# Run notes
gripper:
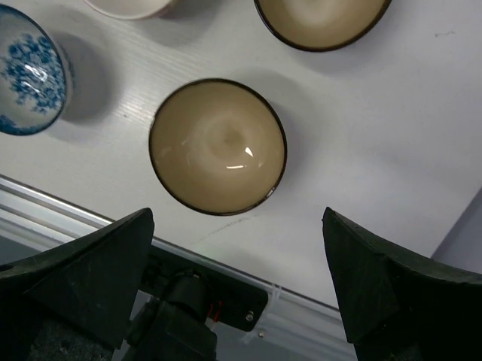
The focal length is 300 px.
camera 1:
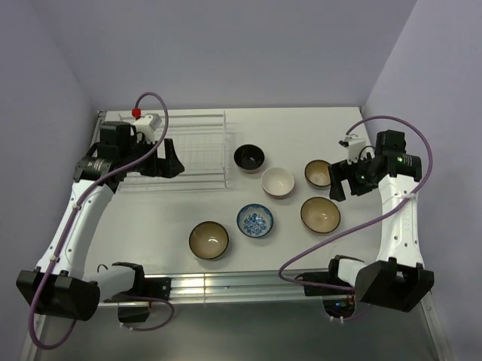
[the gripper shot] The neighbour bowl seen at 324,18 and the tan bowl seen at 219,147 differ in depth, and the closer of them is the neighbour bowl.
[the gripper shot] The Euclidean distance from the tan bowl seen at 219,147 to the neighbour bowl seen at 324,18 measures 16 centimeters.
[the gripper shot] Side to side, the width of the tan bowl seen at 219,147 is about 13 centimeters.
